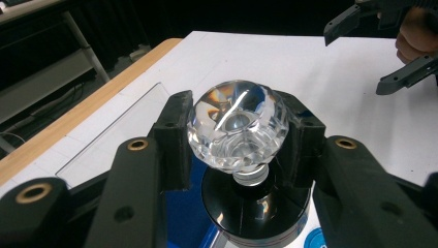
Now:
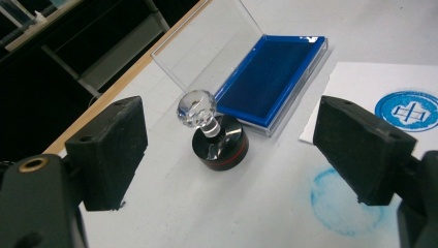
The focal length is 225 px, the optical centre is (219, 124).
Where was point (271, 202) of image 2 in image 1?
out of view
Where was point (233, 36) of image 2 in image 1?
hidden
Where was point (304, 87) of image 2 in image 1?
hidden
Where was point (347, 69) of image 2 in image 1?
hidden
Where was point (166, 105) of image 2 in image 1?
hidden
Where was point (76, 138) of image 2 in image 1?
on the gripper
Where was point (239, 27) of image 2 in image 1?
hidden
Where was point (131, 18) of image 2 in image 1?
[55, 49]
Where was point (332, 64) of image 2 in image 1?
hidden
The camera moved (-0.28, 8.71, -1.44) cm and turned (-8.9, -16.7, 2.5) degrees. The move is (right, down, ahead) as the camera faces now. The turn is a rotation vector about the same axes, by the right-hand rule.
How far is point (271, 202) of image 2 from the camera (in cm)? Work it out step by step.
Match in image 1: out of view, so can't triangulate
Estimated depth ≈ 18.1 cm
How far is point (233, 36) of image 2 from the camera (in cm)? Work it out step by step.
Match in image 1: hidden, so can't triangulate
Estimated depth ≈ 29.5 cm
